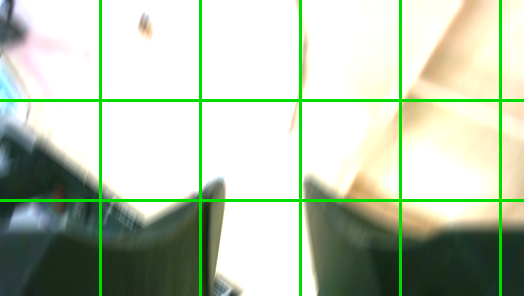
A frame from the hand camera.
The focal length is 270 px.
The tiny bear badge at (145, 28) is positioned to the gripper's left.
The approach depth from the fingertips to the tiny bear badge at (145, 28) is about 177 mm.
